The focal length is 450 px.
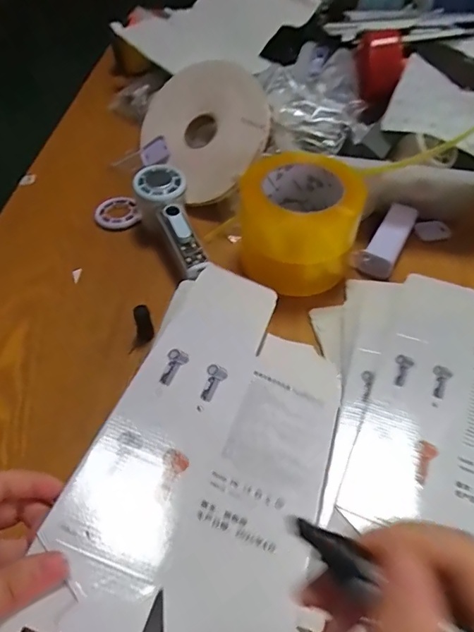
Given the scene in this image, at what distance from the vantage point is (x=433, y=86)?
0.51 metres

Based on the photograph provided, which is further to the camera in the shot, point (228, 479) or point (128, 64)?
point (128, 64)

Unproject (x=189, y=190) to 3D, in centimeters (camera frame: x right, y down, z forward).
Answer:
(-5.7, -15.0, 53.3)

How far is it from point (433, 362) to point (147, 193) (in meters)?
0.32

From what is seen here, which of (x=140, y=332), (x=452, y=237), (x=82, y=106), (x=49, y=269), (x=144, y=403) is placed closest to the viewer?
(x=144, y=403)

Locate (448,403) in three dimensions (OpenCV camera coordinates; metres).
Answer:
(0.163, 0.068, 0.346)

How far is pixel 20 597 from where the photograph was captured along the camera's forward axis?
0.678ft

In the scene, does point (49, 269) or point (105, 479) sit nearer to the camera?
point (105, 479)

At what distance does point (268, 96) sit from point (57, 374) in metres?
0.39

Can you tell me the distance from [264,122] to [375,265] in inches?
8.04

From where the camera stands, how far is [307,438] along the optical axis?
0.29m

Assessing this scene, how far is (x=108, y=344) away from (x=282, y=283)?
18.0cm

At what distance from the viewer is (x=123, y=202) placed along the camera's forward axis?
1.794ft

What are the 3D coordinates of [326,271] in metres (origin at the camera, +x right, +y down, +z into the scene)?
(0.090, -0.045, 0.451)

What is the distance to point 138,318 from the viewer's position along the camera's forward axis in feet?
1.33

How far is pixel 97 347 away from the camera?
1.343 ft

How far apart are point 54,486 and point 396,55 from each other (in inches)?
21.11

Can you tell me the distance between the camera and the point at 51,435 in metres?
0.37

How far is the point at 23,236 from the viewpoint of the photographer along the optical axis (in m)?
0.50

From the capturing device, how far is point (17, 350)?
41.1 cm

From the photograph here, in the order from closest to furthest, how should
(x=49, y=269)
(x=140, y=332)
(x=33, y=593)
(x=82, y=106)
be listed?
(x=33, y=593), (x=140, y=332), (x=49, y=269), (x=82, y=106)

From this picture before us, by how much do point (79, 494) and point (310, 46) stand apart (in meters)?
0.67

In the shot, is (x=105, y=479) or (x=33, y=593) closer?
(x=33, y=593)
